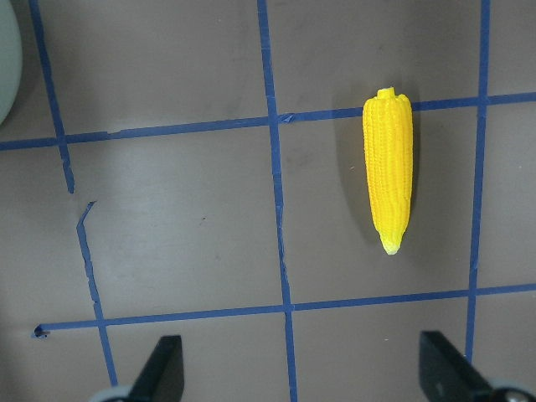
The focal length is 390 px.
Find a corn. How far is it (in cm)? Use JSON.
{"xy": [388, 127], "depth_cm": 39.8}
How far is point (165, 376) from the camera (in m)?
0.12
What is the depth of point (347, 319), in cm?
50.9
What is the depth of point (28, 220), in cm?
47.2
